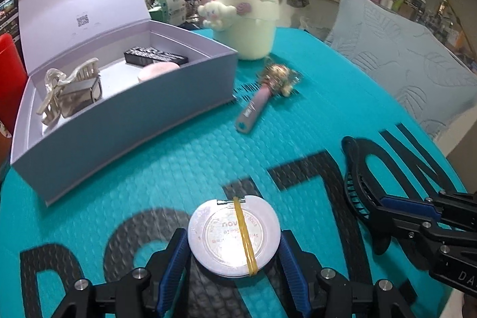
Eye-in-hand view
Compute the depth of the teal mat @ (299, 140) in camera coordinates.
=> 7.4 in.
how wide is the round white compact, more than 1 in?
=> Yes.
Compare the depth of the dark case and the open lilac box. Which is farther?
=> The dark case.
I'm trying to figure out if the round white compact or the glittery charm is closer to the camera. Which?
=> The round white compact.
